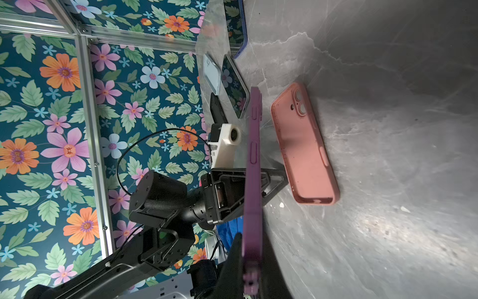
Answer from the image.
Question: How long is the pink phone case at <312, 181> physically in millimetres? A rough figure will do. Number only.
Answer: 153

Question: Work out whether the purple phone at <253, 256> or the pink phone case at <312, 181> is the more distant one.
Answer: pink phone case

